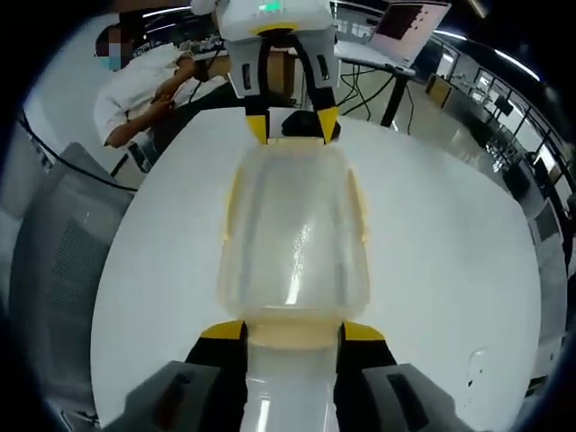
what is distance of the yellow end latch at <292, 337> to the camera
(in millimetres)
107 mm
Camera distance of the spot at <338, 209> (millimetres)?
202 mm
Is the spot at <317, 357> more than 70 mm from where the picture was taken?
yes
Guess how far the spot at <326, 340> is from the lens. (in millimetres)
106 mm
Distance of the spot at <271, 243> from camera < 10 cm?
no
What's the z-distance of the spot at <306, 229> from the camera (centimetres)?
19.2 cm
